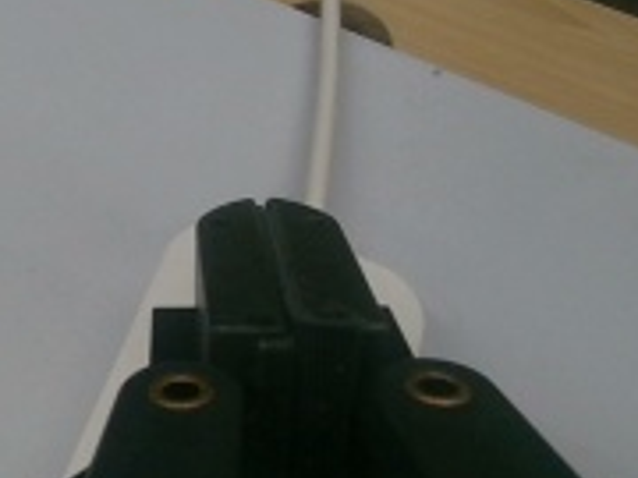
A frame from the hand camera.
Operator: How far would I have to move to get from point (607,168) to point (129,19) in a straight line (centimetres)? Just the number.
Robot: 17.6
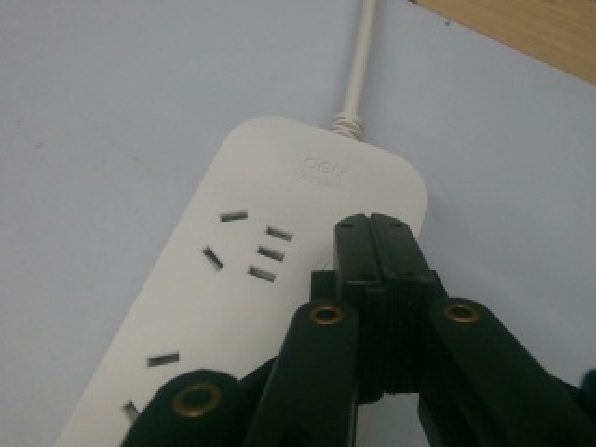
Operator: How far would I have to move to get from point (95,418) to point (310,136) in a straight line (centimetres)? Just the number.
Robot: 9.5
